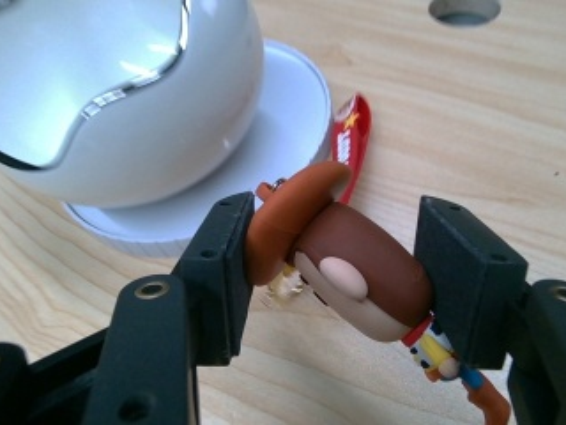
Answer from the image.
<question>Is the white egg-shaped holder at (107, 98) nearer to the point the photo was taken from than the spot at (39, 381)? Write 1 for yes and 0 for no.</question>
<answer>0</answer>
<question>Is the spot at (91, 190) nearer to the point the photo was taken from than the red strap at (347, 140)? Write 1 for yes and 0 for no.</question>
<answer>1</answer>
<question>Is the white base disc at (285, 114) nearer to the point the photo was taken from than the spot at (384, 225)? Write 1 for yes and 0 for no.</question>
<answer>0</answer>
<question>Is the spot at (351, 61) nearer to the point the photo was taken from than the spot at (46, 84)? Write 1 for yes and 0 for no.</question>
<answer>0</answer>
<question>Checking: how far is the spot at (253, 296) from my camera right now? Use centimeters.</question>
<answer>17.7 centimetres or so.</answer>
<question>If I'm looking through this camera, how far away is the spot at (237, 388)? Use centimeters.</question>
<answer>Somewhere near 15.6 centimetres.</answer>
